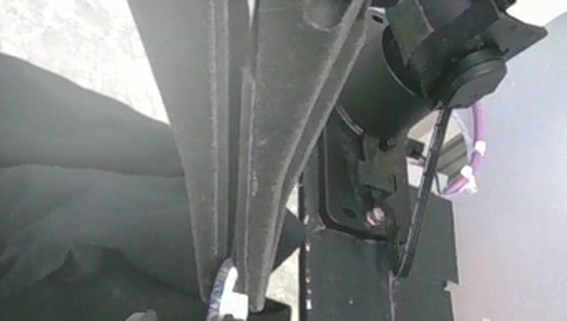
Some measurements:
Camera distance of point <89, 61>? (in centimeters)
43.3 centimeters
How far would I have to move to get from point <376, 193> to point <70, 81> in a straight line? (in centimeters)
21.2 centimeters
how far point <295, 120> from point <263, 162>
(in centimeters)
1.1 centimeters
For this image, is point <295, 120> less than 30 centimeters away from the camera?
yes
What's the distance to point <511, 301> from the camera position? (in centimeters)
52.4 centimeters
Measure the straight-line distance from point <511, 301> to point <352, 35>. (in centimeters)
42.9 centimeters
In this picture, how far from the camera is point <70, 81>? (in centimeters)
41.1 centimeters
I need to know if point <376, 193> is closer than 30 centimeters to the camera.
no
